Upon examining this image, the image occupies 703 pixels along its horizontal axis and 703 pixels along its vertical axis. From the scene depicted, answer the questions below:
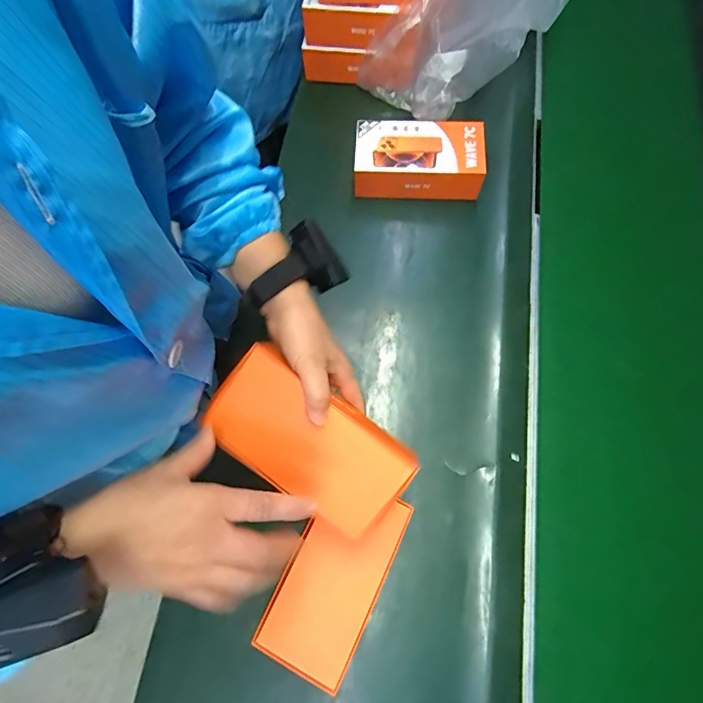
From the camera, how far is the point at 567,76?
1104 millimetres

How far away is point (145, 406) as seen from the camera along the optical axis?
30.0 centimetres

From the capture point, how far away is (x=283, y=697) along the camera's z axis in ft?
1.435

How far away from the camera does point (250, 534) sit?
0.948 feet

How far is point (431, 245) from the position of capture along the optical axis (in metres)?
0.630

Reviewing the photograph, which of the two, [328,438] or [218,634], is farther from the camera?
[218,634]

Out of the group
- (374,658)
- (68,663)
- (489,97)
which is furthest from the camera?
(68,663)

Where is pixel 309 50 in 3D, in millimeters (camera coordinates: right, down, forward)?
(-68, -494, 693)

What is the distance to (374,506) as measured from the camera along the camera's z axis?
359mm

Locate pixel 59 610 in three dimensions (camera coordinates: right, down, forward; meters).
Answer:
(-0.136, 0.121, 0.198)

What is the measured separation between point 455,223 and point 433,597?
497mm

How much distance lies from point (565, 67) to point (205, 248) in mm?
1203

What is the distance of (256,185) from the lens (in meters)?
0.362

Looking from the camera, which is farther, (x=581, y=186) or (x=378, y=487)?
(x=581, y=186)

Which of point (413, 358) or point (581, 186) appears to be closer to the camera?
point (413, 358)

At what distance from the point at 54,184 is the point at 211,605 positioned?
267mm

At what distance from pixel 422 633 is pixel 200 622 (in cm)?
24.1

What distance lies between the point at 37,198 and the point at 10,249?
2.6 centimetres

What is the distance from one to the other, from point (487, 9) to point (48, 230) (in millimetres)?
698

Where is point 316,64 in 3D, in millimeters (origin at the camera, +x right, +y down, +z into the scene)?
(-59, -484, 713)

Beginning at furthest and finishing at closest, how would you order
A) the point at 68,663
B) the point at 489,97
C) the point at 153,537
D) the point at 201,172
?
the point at 68,663
the point at 489,97
the point at 201,172
the point at 153,537

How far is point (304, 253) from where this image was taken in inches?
15.32

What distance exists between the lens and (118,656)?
42.56 inches
